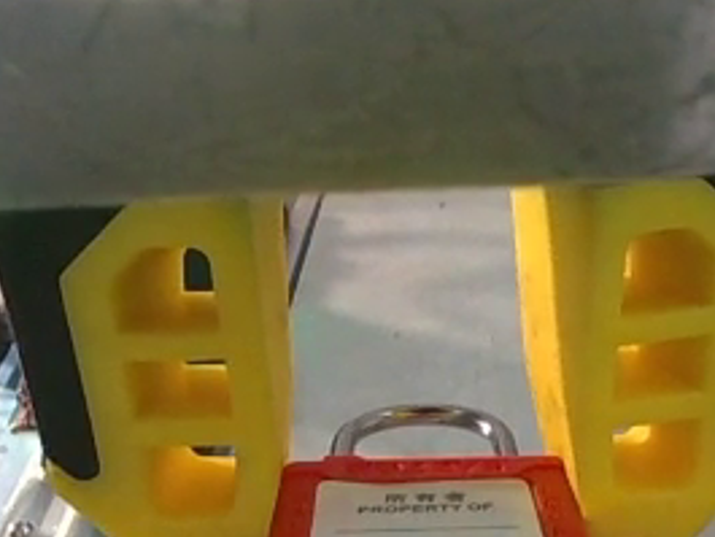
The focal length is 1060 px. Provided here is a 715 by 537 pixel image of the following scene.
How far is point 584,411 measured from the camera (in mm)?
118

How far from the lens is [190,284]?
11.5cm

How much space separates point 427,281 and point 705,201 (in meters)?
0.42

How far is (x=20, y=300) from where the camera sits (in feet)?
0.36

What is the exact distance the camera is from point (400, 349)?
0.49m

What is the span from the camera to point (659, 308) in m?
0.11

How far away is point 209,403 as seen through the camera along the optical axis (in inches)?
4.60

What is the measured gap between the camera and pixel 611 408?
0.12 meters

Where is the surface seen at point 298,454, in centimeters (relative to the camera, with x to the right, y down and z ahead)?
(-2.5, 7.9, 44.5)

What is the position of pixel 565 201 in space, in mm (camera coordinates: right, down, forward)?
(23, -7, 119)

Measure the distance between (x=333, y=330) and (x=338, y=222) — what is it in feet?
0.29

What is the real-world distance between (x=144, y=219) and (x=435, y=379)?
37.3cm

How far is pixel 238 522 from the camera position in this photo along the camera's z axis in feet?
0.40

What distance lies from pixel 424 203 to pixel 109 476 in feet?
1.55

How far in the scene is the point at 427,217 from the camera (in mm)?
571

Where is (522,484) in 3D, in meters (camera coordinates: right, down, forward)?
(0.021, 0.027, 0.131)
